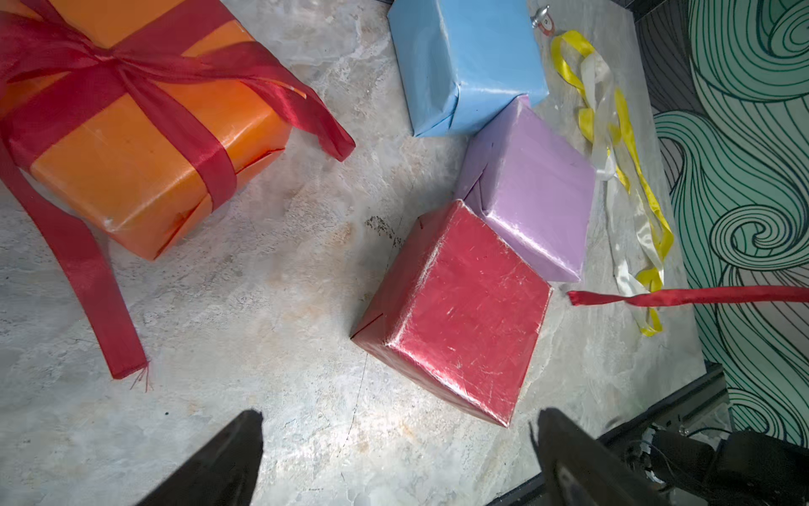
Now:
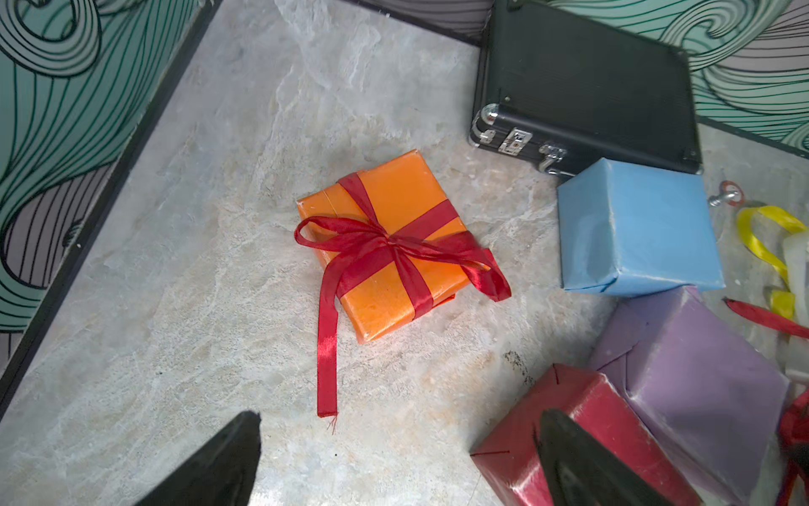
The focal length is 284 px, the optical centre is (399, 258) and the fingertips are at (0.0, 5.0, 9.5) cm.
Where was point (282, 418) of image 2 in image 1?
[43, 408]
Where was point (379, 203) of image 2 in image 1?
out of view
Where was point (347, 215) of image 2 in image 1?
out of view
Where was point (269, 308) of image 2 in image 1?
out of view
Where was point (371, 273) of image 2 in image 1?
[83, 118]
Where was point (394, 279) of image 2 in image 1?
[137, 124]
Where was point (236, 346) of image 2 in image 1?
out of view
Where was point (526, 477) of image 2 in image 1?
[401, 328]
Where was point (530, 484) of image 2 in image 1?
[406, 332]
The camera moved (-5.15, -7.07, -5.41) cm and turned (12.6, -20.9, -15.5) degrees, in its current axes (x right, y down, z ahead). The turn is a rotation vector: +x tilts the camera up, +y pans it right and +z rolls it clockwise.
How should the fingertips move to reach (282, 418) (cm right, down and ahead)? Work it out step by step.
Same point in image 1: (43, 408)
Lens distortion: small
Without the rotation = (43, 408) rotated by (-12.6, 20.9, 15.5) degrees = (188, 363)
Shift in x = 188 − 282 = -94 px
Pixels from centre = 188 − 399 = -211 px
Depth = (focal length × move right − pixels from centre × move ahead) / shift = (284 × (-5.15) − (-211) × (-5.41)) / (-94) = (-1462.6 − 1141.51) / (-94) = -2604.11 / (-94) = 27.7 cm
Right of the camera ≈ -11.4 cm
Down from the camera ≈ 14.6 cm
Offset = (right, down, depth) − fingertips = (-11.4, 14.6, 27.7) − (0.0, 5.0, 9.5) = (-11.4, 9.6, 18.2) cm
Between the fingers? no
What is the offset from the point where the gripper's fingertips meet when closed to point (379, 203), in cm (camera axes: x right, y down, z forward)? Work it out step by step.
Same point in image 1: out of view, so can't triangulate
Depth by eye ≈ 26.9 cm
Right of the camera ≈ -1.9 cm
Down from the camera ≈ -4.9 cm
Offset = (right, down, depth) − fingertips = (-1.9, -4.9, 26.9) − (0.0, 5.0, 9.5) = (-1.9, -9.9, 17.4) cm
Between the fingers? no
